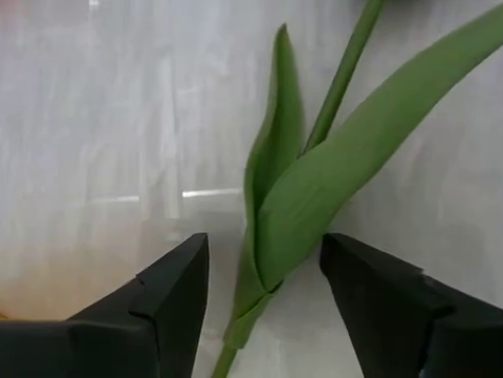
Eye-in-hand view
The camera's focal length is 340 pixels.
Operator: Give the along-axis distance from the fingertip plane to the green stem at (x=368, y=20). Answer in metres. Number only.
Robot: 0.021
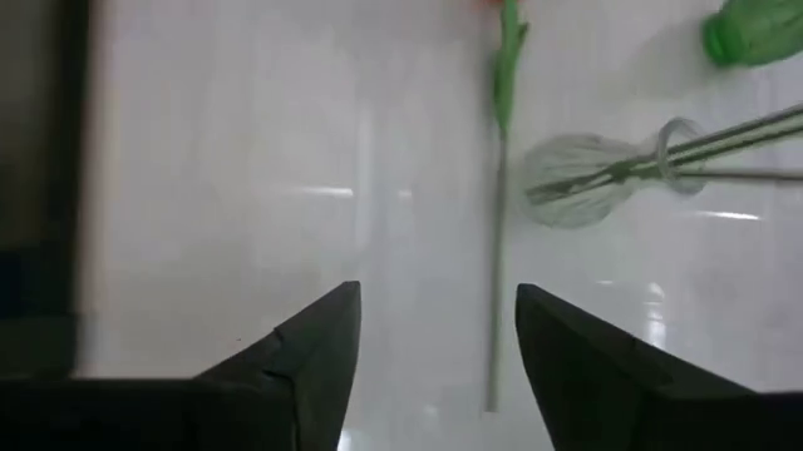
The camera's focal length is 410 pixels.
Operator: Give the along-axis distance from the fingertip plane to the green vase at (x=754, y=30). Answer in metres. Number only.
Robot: 0.289
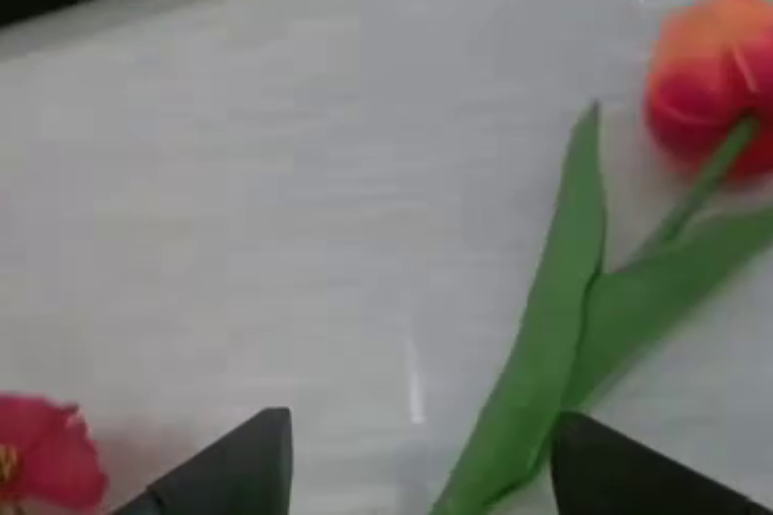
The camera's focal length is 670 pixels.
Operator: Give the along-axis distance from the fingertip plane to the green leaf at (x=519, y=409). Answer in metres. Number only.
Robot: 0.023
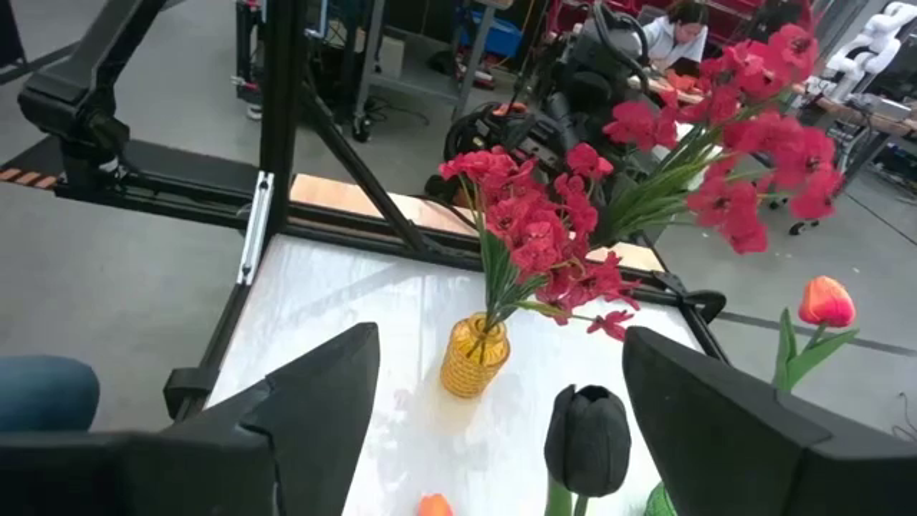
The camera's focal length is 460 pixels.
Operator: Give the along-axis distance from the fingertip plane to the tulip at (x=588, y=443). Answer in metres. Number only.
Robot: 0.046
